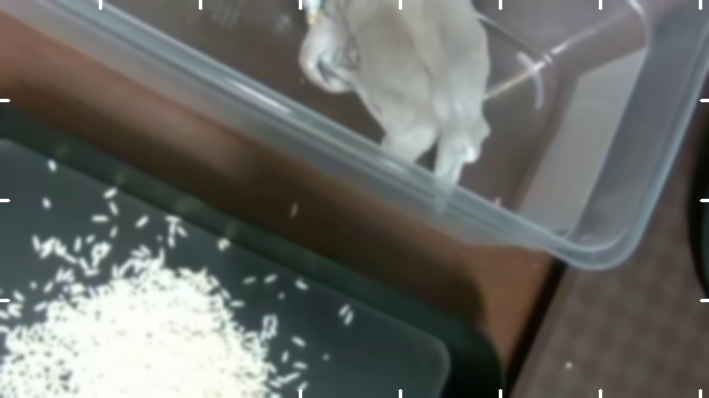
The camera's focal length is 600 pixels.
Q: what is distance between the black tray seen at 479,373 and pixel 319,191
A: About 0.118 m
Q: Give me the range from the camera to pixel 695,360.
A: About 0.329 m
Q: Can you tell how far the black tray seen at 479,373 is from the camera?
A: About 0.286 m
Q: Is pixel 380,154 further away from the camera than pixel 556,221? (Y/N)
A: N
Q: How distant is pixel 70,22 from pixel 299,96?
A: About 0.106 m
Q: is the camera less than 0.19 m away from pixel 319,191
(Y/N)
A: N
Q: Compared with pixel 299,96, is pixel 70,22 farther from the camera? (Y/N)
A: N
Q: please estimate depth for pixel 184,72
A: About 0.209 m
